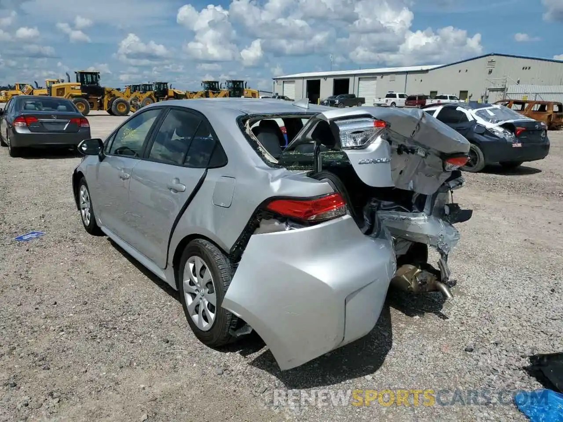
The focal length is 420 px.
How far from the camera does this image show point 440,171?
296 centimetres

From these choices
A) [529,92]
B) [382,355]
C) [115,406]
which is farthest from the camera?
[529,92]

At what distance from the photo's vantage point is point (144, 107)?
4.08m

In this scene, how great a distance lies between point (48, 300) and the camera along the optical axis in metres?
3.55

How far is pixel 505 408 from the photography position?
244 centimetres

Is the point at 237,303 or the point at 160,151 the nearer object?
the point at 237,303

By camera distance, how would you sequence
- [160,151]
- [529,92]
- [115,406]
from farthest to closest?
1. [529,92]
2. [160,151]
3. [115,406]

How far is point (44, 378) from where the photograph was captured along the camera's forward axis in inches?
103

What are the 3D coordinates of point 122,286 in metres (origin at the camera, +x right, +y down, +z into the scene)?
(-1.44, 0.69, 3.83)

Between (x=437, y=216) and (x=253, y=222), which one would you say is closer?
(x=253, y=222)

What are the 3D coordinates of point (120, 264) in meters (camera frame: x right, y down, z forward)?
(-1.65, 0.55, 4.30)

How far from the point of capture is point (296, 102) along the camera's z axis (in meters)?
3.58

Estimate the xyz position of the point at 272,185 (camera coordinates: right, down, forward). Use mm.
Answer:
(-52, -145, 2412)

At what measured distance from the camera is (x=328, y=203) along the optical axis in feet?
7.81

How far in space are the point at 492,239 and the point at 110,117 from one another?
27.9m

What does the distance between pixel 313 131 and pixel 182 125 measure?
3.86ft

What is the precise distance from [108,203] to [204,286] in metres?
1.93

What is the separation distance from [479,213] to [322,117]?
4931mm

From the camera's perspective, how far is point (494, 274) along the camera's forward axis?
4.29 meters

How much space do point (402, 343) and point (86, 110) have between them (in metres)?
28.2

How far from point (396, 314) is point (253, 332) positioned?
3.97ft

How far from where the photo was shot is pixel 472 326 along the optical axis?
130 inches

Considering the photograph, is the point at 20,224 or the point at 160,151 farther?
the point at 20,224
